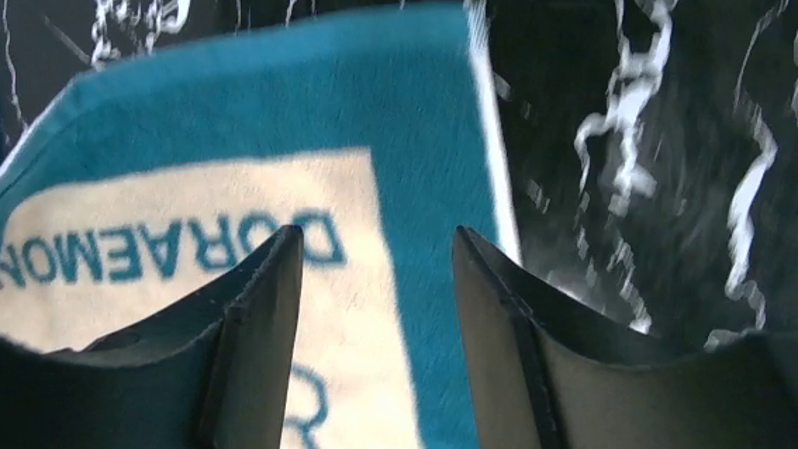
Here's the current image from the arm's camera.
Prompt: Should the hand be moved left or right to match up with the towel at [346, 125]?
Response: My answer: left.

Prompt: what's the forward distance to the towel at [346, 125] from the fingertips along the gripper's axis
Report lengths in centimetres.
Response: Still 7.3 centimetres.

